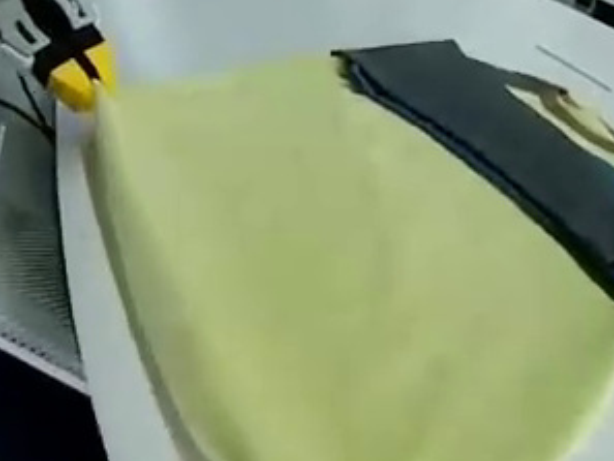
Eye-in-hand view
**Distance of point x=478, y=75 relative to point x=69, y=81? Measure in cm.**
32.6

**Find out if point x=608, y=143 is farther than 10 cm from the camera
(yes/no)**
Yes.

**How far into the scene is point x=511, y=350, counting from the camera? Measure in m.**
0.149

